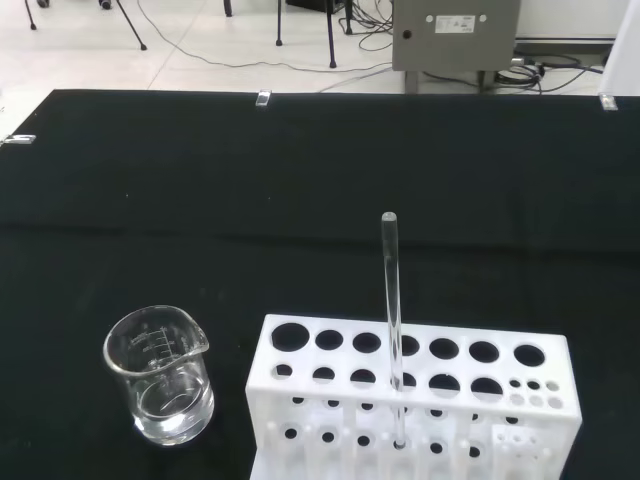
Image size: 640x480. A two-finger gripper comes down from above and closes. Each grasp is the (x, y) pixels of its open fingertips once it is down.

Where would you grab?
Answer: [[101, 385], [215, 338]]

